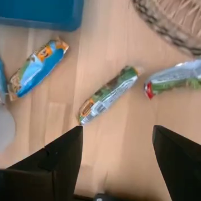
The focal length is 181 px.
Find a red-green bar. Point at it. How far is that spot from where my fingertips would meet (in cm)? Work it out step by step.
Where the fingertips would meet: pixel (112, 134), depth ≈ 11.0 cm
Red-green bar: pixel (188, 75), depth ≈ 26.2 cm
Forward = object depth - fingertip depth = 26.2 - 11.0 = 15.2 cm
Right of the fingertips ≈ 12.5 cm
Down from the fingertips ≈ -5.9 cm
Straight-line distance = √(forward² + right² + down²) = √(15.2² + 12.5² + (-5.9)²) = 20.5 cm
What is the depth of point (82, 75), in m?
0.310
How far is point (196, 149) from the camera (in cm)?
7.1
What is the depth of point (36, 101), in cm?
32.7
